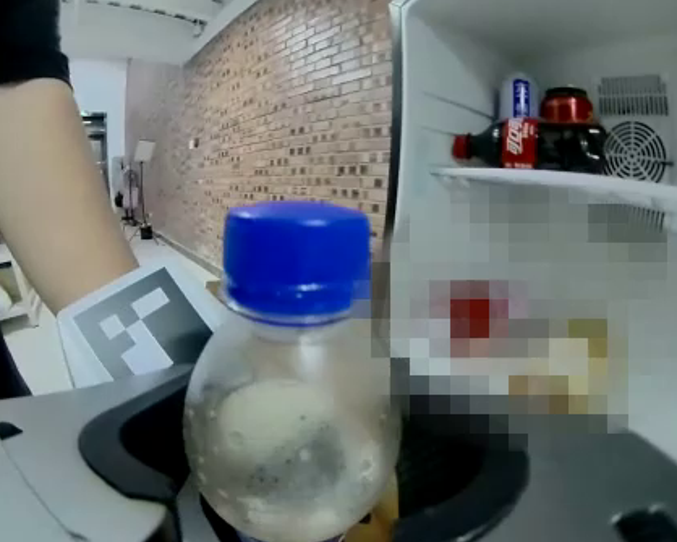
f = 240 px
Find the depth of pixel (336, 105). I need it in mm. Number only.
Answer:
1162
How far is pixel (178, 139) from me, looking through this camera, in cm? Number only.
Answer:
237.7
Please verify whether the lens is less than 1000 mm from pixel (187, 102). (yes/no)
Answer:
no
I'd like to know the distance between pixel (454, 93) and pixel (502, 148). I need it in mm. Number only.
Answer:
102
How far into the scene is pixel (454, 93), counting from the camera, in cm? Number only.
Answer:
24.5
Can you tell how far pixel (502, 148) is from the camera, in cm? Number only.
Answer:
20.8
